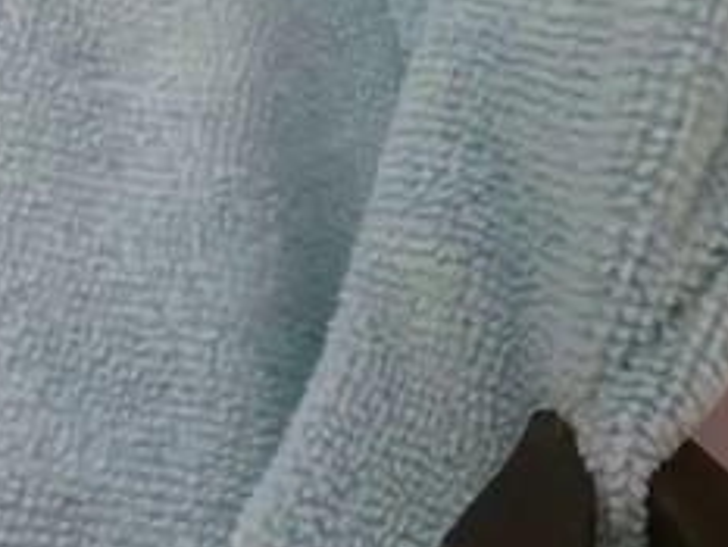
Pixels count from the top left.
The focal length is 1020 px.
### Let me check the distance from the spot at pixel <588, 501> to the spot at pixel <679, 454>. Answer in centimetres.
1.4 centimeters

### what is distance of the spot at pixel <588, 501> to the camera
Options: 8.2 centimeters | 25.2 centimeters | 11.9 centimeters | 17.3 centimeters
8.2 centimeters

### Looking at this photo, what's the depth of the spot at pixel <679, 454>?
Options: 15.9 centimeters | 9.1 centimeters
9.1 centimeters

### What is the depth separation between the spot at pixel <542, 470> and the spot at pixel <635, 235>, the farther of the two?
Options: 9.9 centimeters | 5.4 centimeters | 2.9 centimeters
2.9 centimeters

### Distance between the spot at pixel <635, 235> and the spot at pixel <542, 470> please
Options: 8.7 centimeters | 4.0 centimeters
4.0 centimeters

